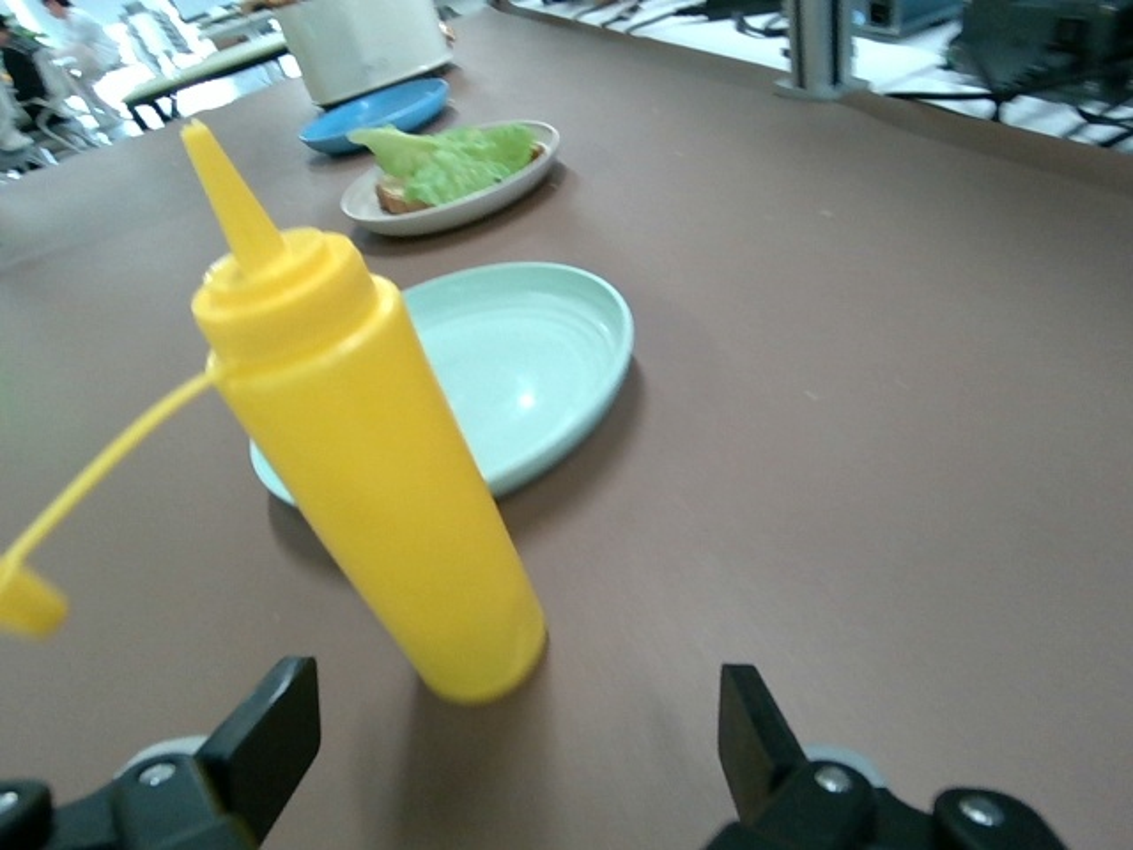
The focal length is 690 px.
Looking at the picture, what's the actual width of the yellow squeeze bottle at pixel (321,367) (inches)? Something like 1.7 inches.
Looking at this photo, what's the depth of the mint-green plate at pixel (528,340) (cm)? It's 37.7 centimeters away.
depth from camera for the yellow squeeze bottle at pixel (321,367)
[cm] The depth is 14.1 centimeters.
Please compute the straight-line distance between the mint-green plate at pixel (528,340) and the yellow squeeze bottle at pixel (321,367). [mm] 240 millimeters
